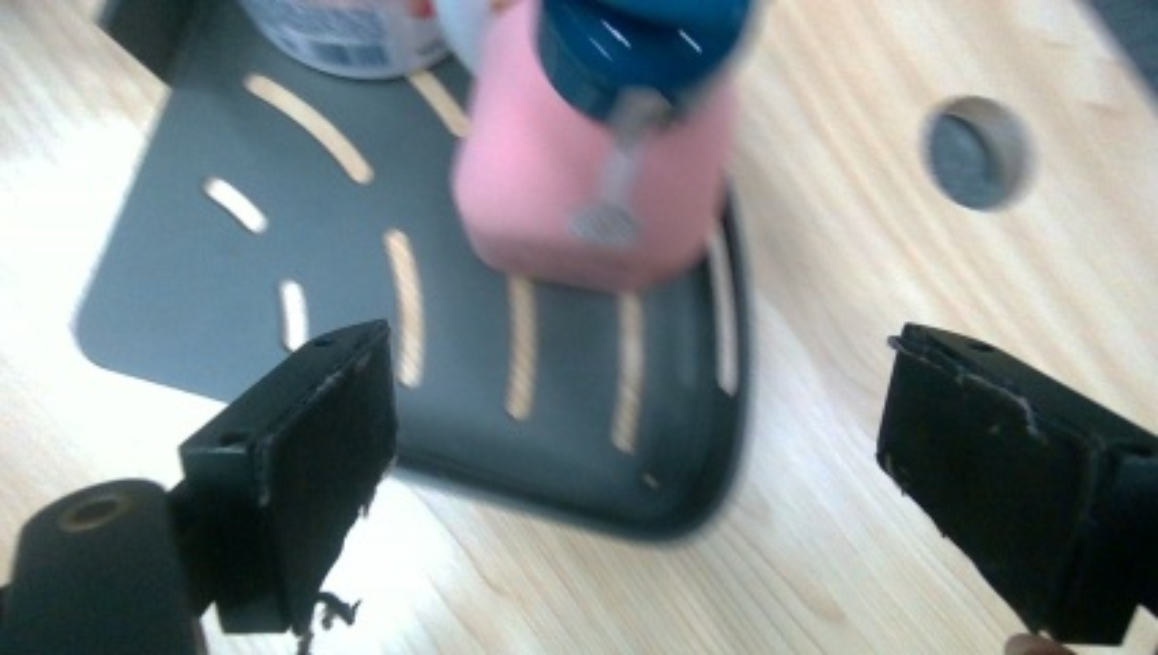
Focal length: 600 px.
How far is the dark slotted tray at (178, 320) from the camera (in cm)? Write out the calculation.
True size ≈ 22.1 cm
Edge pixels: (139, 174), (744, 387)
Size in the image = √((744 − 139)² + (387 − 174)²) = 641 px
Depth = focal length × true size / size in the image = 600 × 22.1 / 641 = 20.7 cm
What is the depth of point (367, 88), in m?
0.220
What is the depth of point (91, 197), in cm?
20.5
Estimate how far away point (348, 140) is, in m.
0.217
